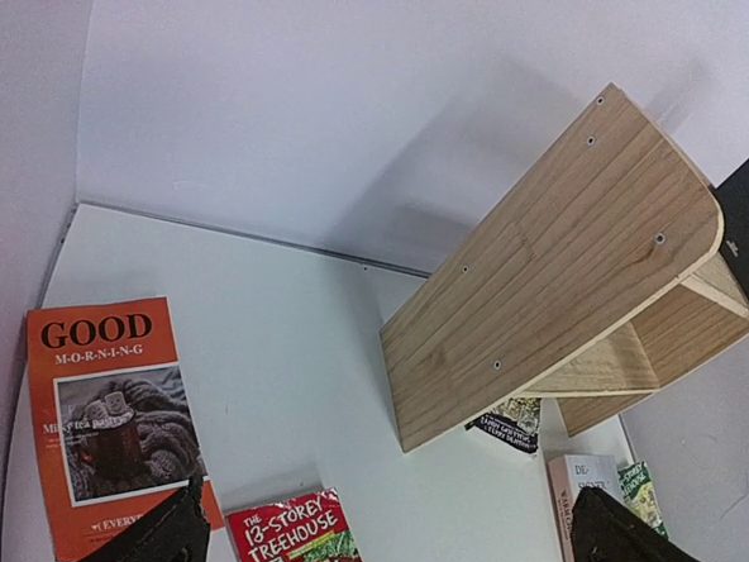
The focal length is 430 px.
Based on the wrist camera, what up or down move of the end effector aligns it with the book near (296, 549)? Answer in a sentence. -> Looking through the wrist camera, the vertical separation between the gripper's forward line and the book near (296, 549) is 33.3 cm down.
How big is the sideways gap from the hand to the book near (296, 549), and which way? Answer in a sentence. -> Lining my fingers up with the book near (296, 549) takes a sideways move of 10.5 cm to the left.
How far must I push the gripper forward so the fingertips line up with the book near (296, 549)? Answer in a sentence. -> Moving straight along its axis, the tool tip reaches the level of the book near (296, 549) after 18.7 cm.
